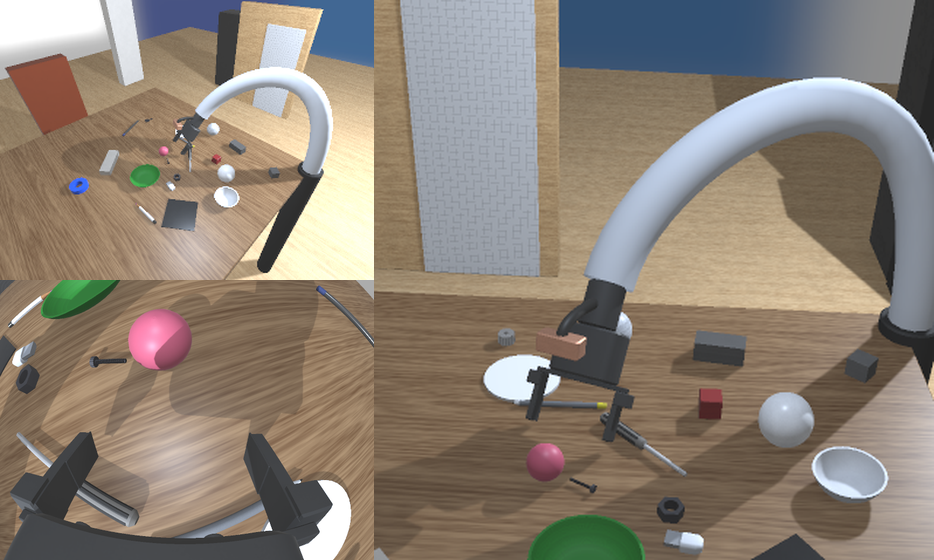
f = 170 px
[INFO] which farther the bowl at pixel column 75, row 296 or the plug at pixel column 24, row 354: The bowl.
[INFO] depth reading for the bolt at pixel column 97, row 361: 123 mm.
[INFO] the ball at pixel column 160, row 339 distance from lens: 88 mm.
